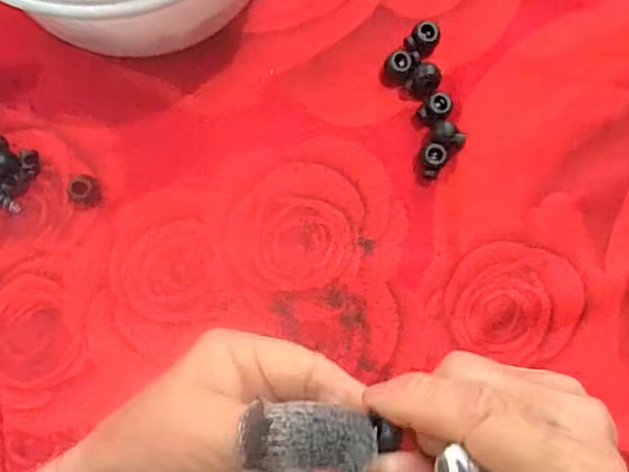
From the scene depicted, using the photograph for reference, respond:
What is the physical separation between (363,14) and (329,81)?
0.141 feet

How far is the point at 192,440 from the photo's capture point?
0.195 meters

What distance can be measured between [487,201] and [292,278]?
0.369 feet

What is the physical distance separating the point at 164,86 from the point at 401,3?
0.453 ft

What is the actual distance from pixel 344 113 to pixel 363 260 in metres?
0.081

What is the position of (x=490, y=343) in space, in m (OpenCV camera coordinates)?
(0.092, 0.056, 0.286)

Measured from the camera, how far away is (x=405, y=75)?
0.995ft

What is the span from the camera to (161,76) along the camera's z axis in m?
0.304

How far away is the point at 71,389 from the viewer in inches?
11.08

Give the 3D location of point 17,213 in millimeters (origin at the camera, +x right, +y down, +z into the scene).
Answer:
(-153, -11, 293)

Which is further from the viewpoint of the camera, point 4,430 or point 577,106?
point 577,106

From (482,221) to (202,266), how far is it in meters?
0.150

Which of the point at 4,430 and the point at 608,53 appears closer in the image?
the point at 4,430

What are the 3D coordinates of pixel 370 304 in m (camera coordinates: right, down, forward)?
(0.030, 0.036, 0.292)

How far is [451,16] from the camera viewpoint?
31.4 centimetres

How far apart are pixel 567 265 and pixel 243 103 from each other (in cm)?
19.4

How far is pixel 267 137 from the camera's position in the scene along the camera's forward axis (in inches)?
11.99

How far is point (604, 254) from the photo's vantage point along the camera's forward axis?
294 millimetres

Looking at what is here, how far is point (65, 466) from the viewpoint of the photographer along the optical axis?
207 millimetres

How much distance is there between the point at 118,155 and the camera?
30.1cm
